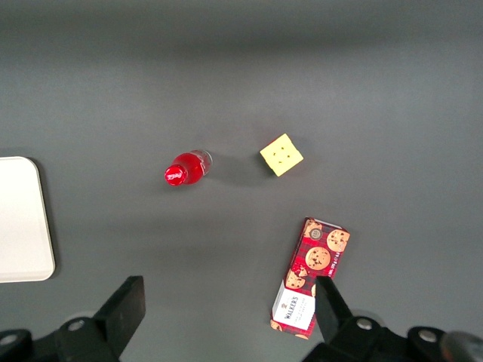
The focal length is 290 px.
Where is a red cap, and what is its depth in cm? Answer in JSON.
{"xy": [175, 175], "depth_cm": 39.6}
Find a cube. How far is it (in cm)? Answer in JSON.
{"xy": [281, 154], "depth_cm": 51.5}
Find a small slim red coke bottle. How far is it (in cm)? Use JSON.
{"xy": [192, 165], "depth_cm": 43.3}
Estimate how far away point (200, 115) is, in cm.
56.3
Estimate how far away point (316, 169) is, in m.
0.573
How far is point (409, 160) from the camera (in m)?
0.565
